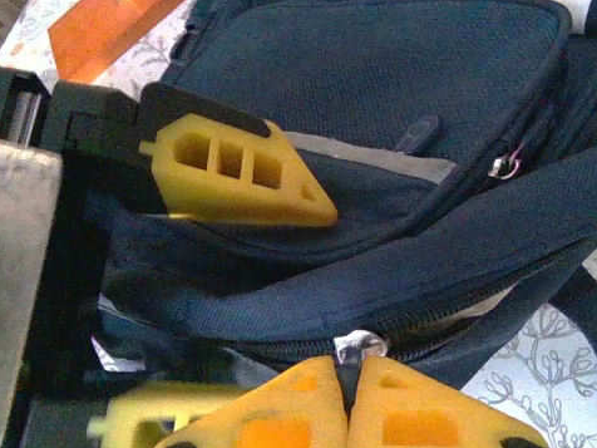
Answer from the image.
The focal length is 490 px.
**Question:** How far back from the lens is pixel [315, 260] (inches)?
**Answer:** Roughly 6 inches.

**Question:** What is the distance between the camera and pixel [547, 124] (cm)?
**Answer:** Roughly 16 centimetres.

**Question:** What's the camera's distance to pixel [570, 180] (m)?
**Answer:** Roughly 0.13 metres.

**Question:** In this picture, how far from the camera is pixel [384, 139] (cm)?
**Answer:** Roughly 19 centimetres.

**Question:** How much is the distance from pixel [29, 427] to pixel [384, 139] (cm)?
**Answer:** Roughly 14 centimetres.

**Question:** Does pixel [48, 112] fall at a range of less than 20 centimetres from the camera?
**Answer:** Yes.

